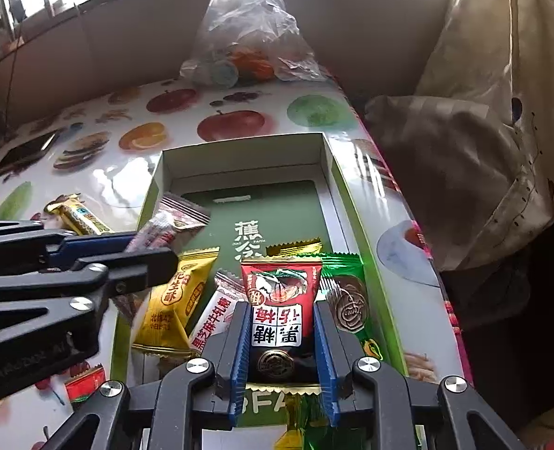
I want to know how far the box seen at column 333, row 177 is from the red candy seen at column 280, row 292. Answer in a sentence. The direct distance between the box seen at column 333, row 177 and the red candy seen at column 280, row 292 works out to 5.2 inches.
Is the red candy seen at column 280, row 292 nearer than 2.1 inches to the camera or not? no
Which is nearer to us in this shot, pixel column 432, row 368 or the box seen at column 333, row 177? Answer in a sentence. In the depth comparison of pixel column 432, row 368 and the box seen at column 333, row 177, the closer one is pixel column 432, row 368.
